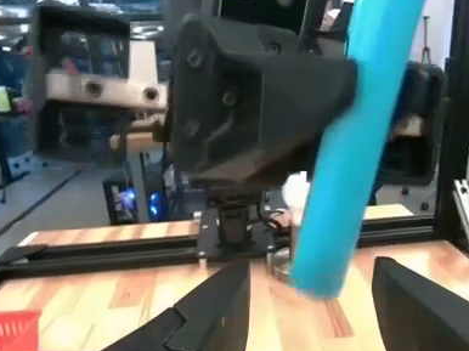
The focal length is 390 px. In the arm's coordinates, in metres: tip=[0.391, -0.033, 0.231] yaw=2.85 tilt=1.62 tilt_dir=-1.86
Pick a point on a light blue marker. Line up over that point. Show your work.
Light blue marker: pixel (388, 6)
Going straight down, the gripper lands at: (314, 277)
Offset right in the picture ≈ 0.022 m
Offset up in the picture ≈ 0.004 m
Picture right, in the arm's axes = (cos(yaw), sin(yaw)) = (cos(2.85), sin(2.85)) = (-0.958, 0.287)
Picture up, in the arm's axes = (-sin(yaw), cos(yaw)) = (-0.287, -0.958)
Move = offset right × picture right + offset up × picture up = 0.022 × (-0.958, 0.287) + 0.004 × (-0.287, -0.958) = (-0.022, 0.002) m
Target = tip + move = (0.391, -0.033) + (-0.022, 0.002) = (0.369, -0.031) m
Distance to move = √((-0.022)² + 0.002²) = 0.022 m
Lined up before moving (within 0.02 m)? 0.022 ≥ 0.02, so no
